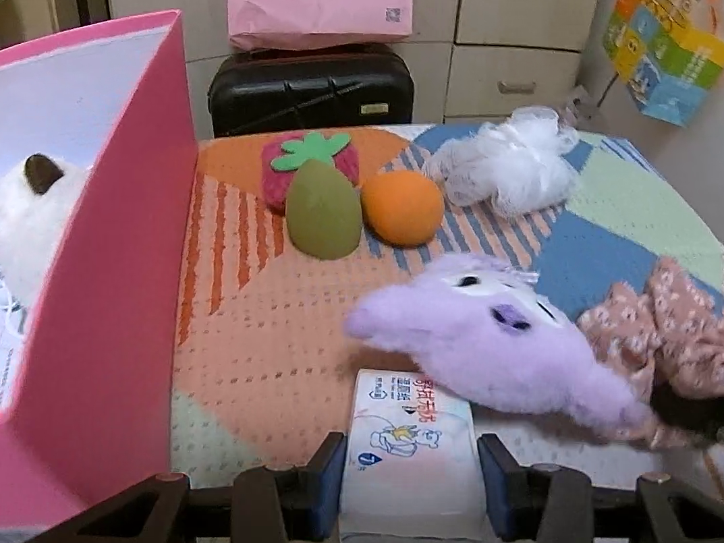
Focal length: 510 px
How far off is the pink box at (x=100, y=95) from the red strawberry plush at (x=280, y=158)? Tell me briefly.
roughly 14.8 centimeters
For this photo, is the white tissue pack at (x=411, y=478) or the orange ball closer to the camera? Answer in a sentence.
The white tissue pack sits closer.
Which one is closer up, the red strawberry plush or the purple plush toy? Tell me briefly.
Looks like the purple plush toy.
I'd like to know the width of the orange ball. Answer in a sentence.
It's about 4.3 centimeters across.
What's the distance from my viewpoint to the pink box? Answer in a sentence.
I'd estimate 26.4 centimeters.
